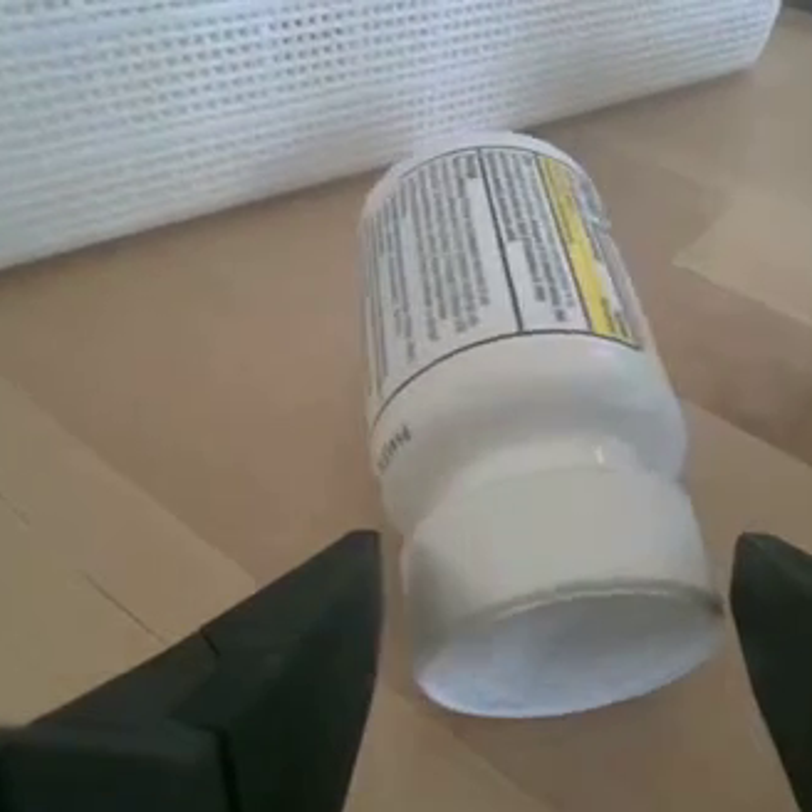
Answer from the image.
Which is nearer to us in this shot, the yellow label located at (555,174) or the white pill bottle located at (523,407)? From the camera's viewpoint, the closer of the yellow label located at (555,174) and the white pill bottle located at (523,407) is the white pill bottle.
